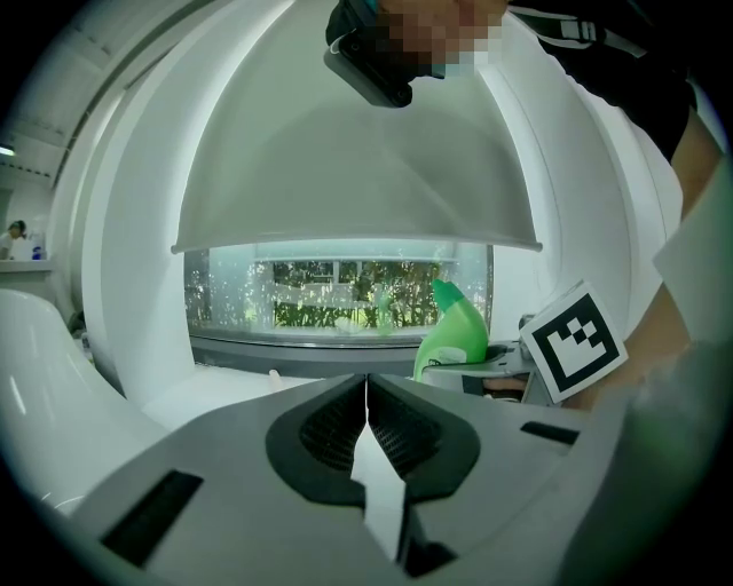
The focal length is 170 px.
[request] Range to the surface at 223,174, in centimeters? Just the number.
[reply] 26.1
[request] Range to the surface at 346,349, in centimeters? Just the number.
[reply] 47.3
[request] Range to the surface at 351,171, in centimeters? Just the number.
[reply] 27.0
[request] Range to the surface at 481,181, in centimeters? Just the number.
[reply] 27.7
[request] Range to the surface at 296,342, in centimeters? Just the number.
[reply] 49.6
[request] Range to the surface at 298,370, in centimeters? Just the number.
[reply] 39.7
